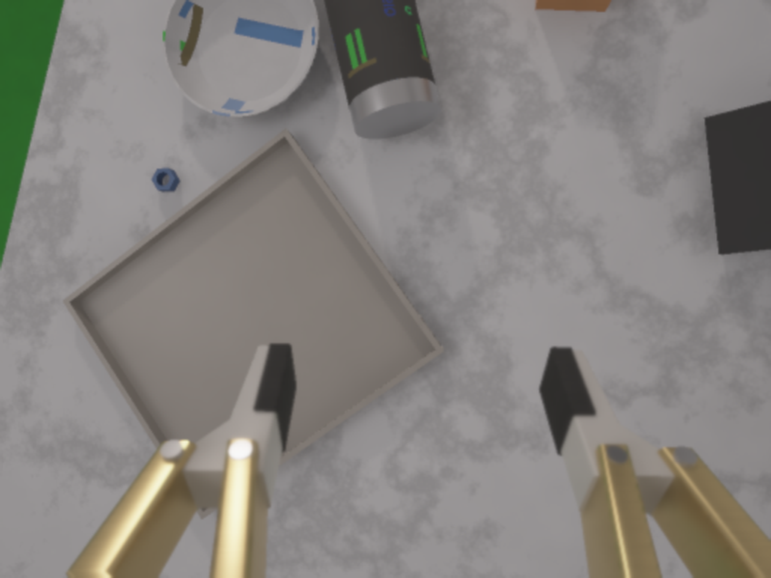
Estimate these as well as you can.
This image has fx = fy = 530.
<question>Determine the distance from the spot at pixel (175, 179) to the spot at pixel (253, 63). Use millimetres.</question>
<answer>103</answer>
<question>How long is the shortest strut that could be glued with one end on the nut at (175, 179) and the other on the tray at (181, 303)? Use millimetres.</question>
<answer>20</answer>
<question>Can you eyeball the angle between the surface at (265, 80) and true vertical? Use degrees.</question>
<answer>90</answer>
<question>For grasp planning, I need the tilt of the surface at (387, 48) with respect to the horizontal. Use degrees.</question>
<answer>10</answer>
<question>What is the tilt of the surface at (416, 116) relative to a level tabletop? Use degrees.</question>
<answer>90</answer>
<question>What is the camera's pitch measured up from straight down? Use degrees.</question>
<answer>8</answer>
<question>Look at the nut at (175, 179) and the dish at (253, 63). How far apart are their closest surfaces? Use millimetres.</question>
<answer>50</answer>
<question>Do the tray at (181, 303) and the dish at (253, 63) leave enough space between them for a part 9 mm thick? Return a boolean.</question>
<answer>true</answer>
